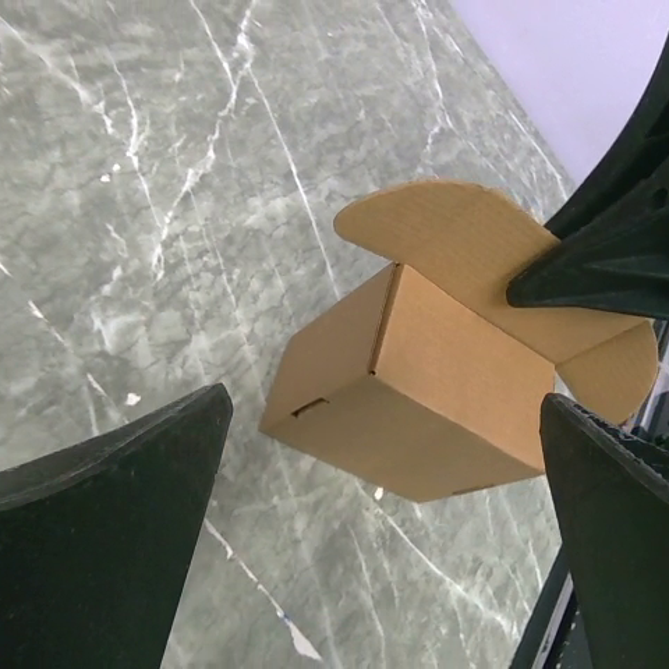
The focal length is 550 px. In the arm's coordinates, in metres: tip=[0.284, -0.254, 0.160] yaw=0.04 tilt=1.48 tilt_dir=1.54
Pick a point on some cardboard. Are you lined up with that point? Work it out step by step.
Cardboard: pixel (413, 386)
Spot straight below the gripper: (197, 514)
Error right in the image: about 0.046 m
Error up in the image: about 0.039 m
Image right, in the arm's axes = (cos(yaw), sin(yaw)) = (cos(0.04), sin(0.04)) = (0.999, 0.040)
Image up, in the arm's axes = (-sin(yaw), cos(yaw)) = (-0.040, 0.999)
Move = error right * image right + error up * image up = 0.046 * (0.999, 0.040) + 0.039 * (-0.040, 0.999) = (0.044, 0.041) m
Goal = tip + move = (0.284, -0.254) + (0.044, 0.041) = (0.328, -0.213) m
Length of the move = sqrt(0.044^2 + 0.041^2) = 0.060 m
Lined up (within 0.02 m)? 0.060 >= 0.02, so no
